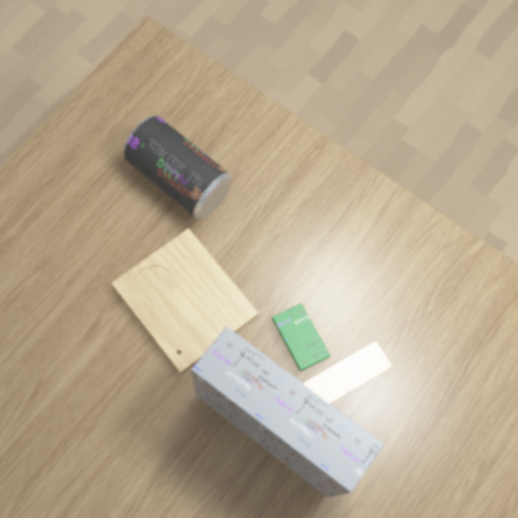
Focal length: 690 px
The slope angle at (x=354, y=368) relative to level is 0°.
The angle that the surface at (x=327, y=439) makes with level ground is 0°.
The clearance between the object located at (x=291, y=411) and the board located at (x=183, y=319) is 1.7 cm.
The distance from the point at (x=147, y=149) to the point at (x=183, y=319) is 20.0 cm.
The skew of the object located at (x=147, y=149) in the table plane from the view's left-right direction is 41°.
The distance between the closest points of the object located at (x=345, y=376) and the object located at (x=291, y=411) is 0.6 cm.
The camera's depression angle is 69°.
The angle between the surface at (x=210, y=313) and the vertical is 90°.
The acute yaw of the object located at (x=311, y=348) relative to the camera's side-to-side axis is 63°.
